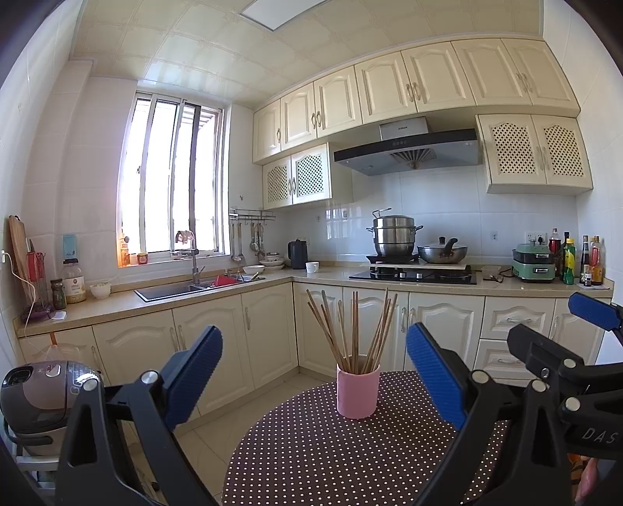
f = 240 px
1. Distance between the surface at (285, 324) and the surface at (453, 162) please
approx. 1.58m
2. Point to a pink cup.
(358, 391)
